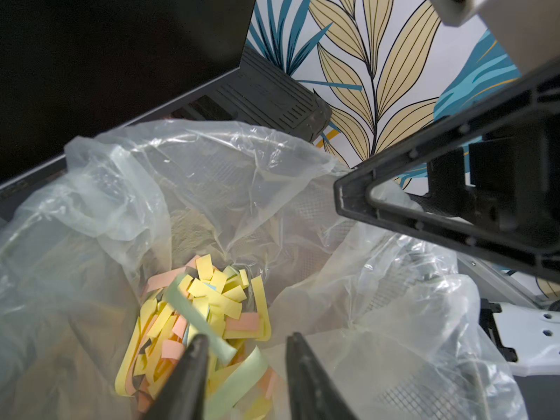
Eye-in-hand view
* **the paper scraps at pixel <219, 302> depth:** 30.3 centimetres
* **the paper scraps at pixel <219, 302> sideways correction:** Left: 3.4 centimetres
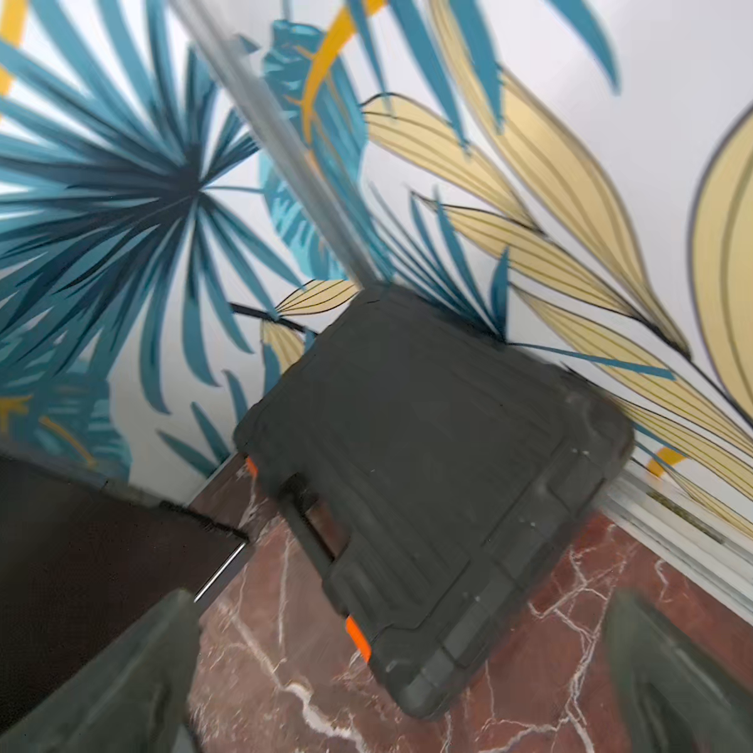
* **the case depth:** 37.6 centimetres
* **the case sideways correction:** Right: 2.7 centimetres
